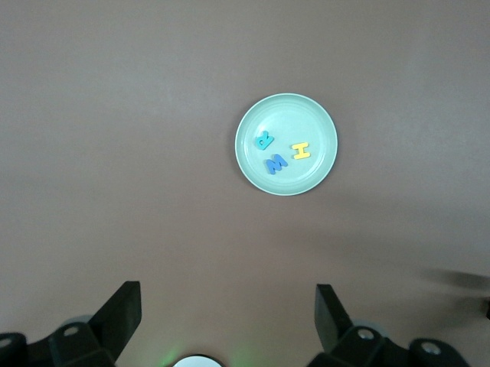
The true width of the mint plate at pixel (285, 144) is 20 cm.
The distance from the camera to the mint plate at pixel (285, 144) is 60 cm.
